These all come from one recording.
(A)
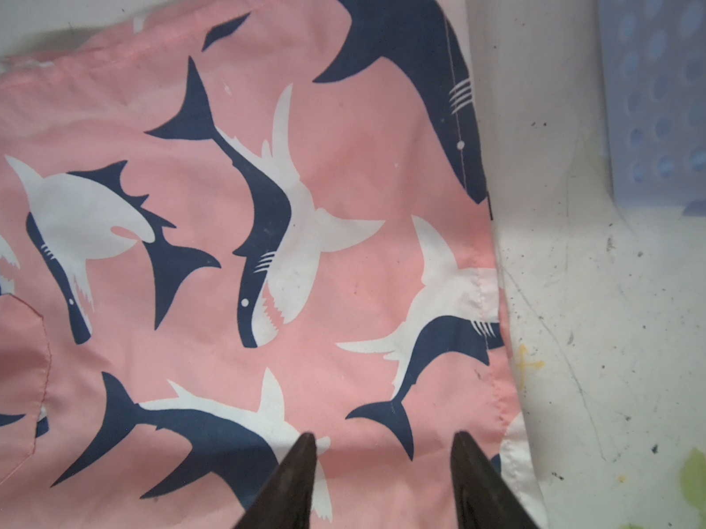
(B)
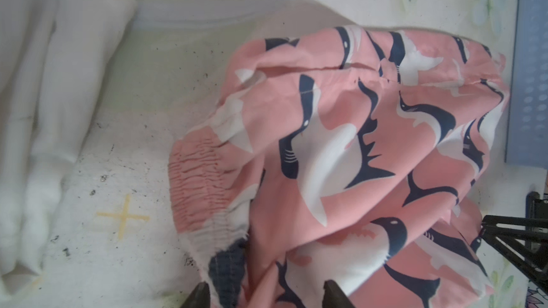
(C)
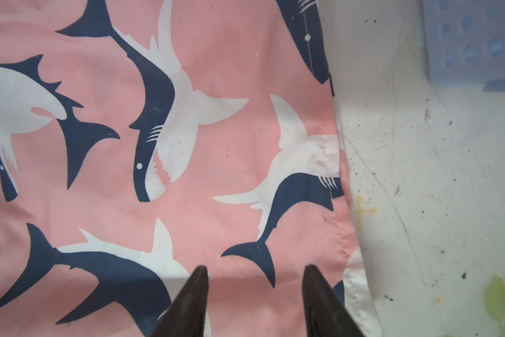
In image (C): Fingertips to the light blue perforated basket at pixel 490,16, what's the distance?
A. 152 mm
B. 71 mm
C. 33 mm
A
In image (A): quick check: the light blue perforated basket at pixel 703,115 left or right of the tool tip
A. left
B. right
B
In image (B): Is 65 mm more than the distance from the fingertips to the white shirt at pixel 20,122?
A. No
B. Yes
A
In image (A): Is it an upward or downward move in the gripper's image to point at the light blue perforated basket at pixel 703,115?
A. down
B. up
B
